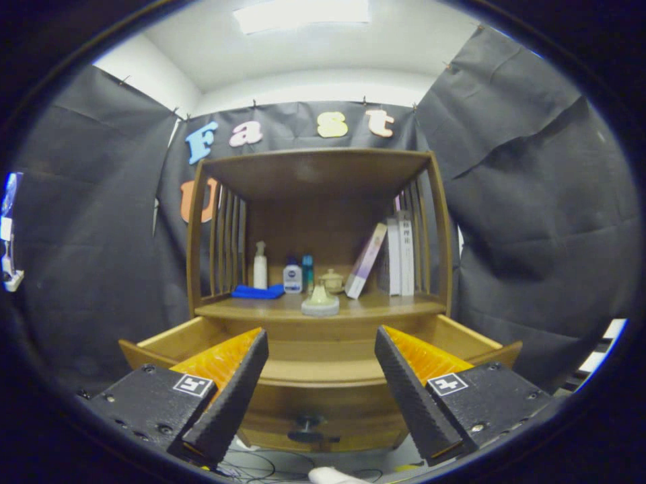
1. Quick sanity check: the countertop at pixel column 385, row 308 more than 800 millimetres out from the camera? Reply YES or NO.
NO
2. Compute the depth of the cream lidded dish at pixel column 331, row 282 in camera coordinates. In mm, please.
649
3. By how much does the camera's distance to the surface at column 160, row 179 exceed its distance to the white spray bottle at pixel column 260, row 266 in mm?
307
4. which one closer to camera, the slatted wooden hutch at pixel column 318, row 168 or the surface at column 408, row 356?
surface at column 408, row 356
